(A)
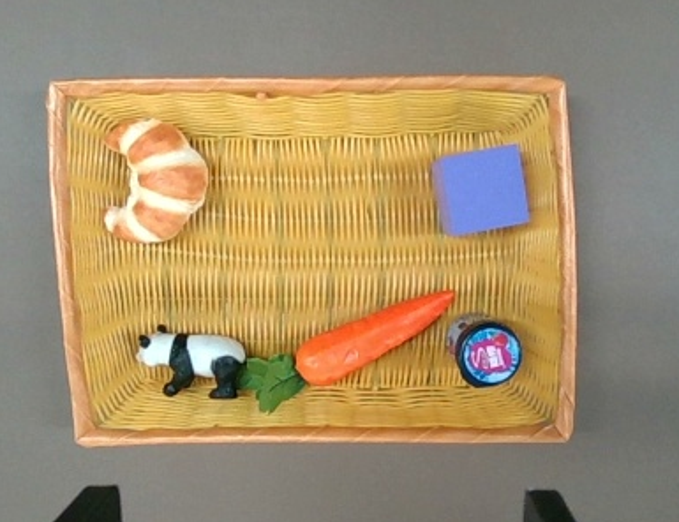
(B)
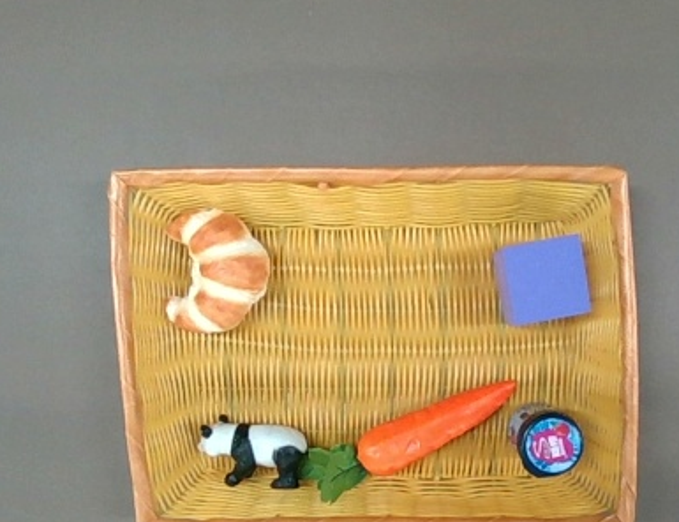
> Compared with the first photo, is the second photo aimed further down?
no
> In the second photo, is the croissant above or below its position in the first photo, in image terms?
below
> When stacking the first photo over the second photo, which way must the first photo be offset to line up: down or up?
down
